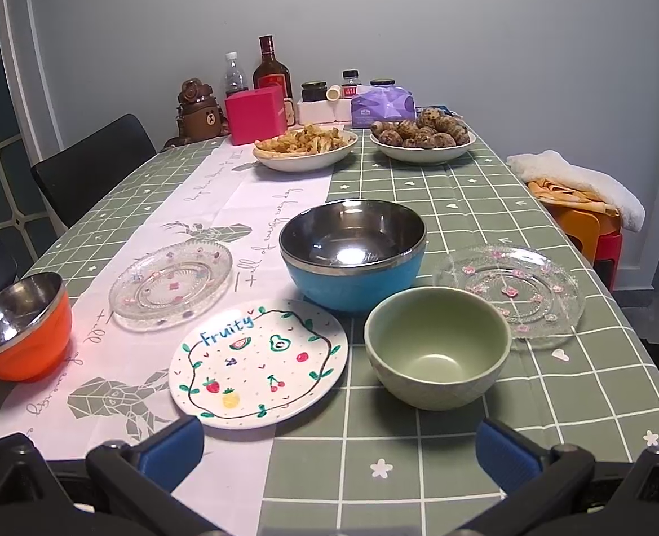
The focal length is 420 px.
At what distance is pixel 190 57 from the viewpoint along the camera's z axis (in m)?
1.083

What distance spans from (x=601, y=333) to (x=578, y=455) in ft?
1.014

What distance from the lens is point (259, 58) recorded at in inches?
42.77

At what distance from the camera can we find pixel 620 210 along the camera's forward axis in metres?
0.880

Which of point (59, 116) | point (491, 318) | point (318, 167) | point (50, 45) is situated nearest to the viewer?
point (491, 318)

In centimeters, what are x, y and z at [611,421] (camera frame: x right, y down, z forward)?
(20.7, 10.6, 24.3)

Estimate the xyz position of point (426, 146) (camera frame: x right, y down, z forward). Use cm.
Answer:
(15.4, -19.8, 65.3)

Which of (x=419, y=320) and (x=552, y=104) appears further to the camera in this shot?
(x=552, y=104)

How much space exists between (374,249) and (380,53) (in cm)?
89.0

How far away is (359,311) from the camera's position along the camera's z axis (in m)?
0.360

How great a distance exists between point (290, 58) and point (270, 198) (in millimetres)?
652

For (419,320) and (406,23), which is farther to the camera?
(406,23)

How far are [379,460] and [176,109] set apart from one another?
1207 millimetres

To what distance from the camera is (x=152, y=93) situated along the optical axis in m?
1.143

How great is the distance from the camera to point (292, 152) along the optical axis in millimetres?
712

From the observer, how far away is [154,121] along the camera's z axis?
3.898 ft

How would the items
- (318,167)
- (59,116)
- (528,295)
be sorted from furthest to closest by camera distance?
(59,116) > (318,167) > (528,295)

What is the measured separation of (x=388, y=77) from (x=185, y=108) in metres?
0.558

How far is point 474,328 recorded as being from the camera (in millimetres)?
300

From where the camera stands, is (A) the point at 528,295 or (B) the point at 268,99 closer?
(A) the point at 528,295

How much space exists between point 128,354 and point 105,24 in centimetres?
117.7

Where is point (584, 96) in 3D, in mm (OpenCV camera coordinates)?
(776, -560, 1061)

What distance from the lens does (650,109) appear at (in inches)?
40.87
